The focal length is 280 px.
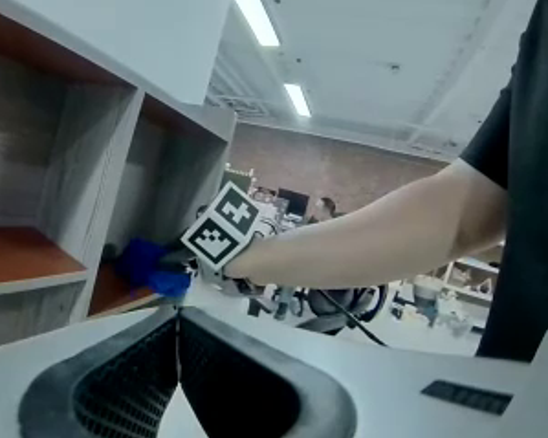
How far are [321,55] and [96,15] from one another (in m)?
3.446

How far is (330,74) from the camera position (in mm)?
3569

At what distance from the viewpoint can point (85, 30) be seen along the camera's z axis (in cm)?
24.8

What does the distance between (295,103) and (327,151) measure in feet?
3.544

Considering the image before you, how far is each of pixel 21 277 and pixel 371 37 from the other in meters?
3.292

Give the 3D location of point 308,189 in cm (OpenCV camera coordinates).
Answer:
(60.4, -49.5, 492.8)

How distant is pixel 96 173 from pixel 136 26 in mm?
273

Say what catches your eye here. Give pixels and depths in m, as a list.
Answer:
- blue cloth (149,264): 0.421 m

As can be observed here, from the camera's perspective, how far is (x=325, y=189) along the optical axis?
491.0 cm

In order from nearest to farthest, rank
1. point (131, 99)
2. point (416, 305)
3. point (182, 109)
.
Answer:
point (131, 99) → point (182, 109) → point (416, 305)

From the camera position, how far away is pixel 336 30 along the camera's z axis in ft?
8.405

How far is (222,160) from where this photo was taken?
489mm

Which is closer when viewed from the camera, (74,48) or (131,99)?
(74,48)

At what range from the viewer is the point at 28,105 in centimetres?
21.5

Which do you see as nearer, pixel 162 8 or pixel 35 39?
pixel 35 39

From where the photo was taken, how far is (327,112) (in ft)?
16.201

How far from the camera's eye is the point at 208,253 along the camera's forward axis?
0.357 m

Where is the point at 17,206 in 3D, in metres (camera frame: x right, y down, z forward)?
(-0.308, -0.004, 0.243)
